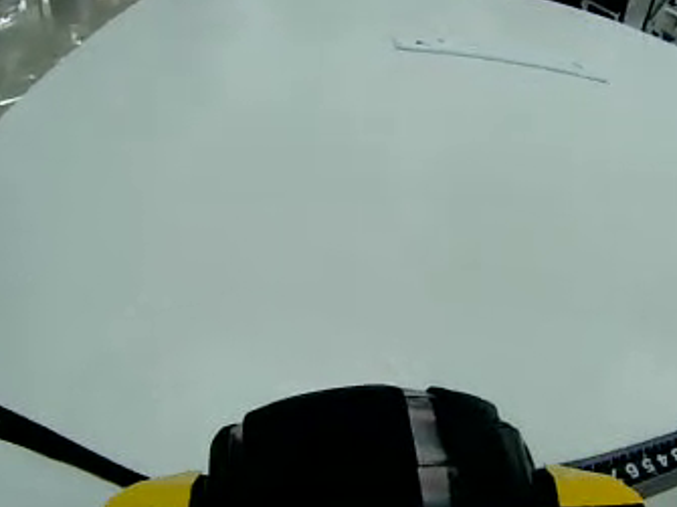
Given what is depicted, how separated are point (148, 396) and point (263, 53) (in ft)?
1.196

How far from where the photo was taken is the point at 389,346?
0.184 m

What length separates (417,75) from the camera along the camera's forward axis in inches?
14.62

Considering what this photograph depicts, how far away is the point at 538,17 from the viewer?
23.26 inches

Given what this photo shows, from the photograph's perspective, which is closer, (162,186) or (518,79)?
(162,186)

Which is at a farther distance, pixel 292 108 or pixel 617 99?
pixel 617 99

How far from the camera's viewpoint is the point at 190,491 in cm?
8.9

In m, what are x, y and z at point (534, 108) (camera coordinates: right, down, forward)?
(0.172, -0.133, 0.340)

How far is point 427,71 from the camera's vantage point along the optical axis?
0.380m

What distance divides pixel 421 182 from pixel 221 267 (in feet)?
0.429

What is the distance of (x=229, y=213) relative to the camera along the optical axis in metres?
0.243

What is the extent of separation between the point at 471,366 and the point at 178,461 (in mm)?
130

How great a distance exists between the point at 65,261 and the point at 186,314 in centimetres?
9.7

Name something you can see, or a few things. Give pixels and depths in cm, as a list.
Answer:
- black tape measure case [368, 489]: 7.4 cm

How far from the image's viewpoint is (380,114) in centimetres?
31.8

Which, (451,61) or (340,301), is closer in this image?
(340,301)

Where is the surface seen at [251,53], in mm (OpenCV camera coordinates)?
(-97, -211, 414)

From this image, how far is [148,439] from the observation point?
154mm
